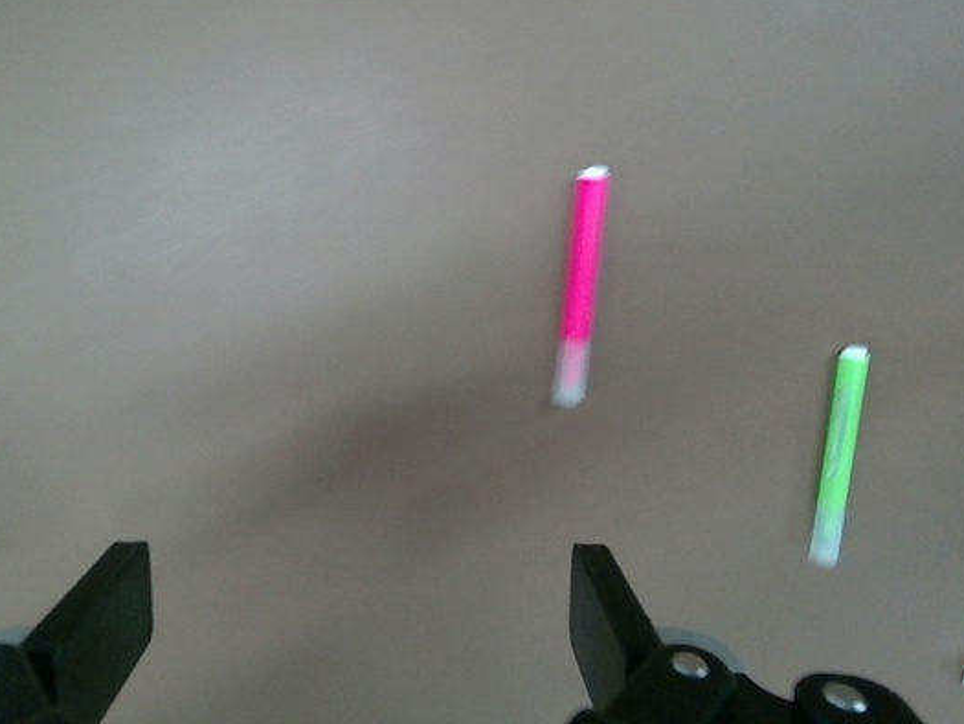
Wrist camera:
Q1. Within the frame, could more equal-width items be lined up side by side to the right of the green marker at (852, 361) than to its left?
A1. no

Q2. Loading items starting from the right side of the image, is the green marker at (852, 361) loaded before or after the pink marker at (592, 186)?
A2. before

